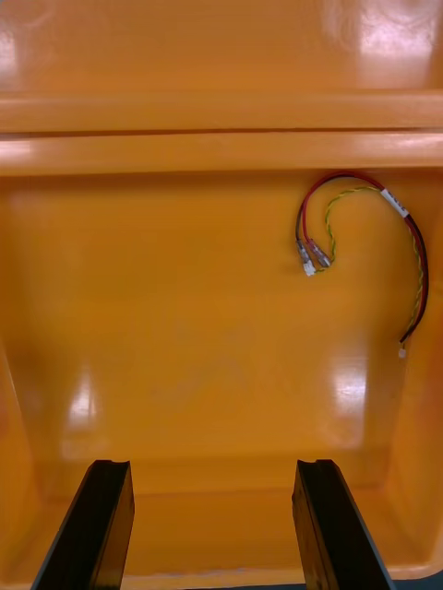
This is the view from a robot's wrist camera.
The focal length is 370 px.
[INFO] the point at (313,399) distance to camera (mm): 287
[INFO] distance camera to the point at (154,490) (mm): 315
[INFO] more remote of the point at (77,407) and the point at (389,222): point at (77,407)
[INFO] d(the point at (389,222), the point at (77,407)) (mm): 263
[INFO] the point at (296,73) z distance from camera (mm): 204
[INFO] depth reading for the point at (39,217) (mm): 228
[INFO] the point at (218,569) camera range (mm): 263
